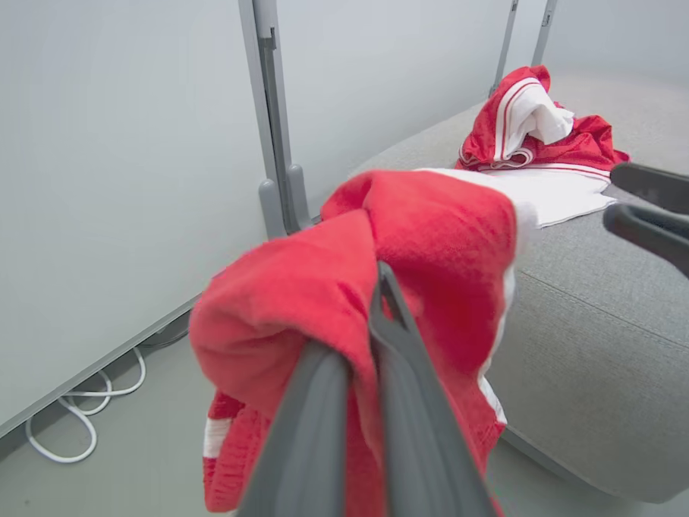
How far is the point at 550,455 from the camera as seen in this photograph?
43.2cm

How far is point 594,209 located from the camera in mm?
405

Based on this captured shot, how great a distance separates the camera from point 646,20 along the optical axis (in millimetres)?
974

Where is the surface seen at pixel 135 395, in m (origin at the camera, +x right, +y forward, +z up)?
(-0.369, 0.677, -0.242)

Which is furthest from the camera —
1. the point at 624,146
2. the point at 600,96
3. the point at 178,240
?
the point at 600,96

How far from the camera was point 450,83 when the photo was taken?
45.53 inches

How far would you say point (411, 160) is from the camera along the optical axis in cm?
54.6

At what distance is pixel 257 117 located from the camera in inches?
26.63

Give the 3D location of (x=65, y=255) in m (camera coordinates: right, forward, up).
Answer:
(-0.387, 0.532, 0.004)

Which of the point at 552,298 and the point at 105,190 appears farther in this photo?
the point at 105,190

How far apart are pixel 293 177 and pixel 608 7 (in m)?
1.120

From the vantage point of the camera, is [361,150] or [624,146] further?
[361,150]

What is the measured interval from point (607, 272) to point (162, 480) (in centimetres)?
65.6

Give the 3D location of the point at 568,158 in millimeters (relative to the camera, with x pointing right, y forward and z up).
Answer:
(282, 441, 126)

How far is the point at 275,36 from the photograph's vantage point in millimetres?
635

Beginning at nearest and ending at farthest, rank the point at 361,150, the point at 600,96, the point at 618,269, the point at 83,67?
the point at 618,269 → the point at 83,67 → the point at 600,96 → the point at 361,150

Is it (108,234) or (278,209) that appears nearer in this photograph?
(108,234)

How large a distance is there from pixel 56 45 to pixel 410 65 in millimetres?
779

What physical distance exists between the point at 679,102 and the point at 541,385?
77.1 cm

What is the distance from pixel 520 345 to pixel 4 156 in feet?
2.046

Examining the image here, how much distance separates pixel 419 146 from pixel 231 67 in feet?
1.074

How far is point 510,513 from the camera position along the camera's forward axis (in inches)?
19.42

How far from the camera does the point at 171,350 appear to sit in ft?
2.453
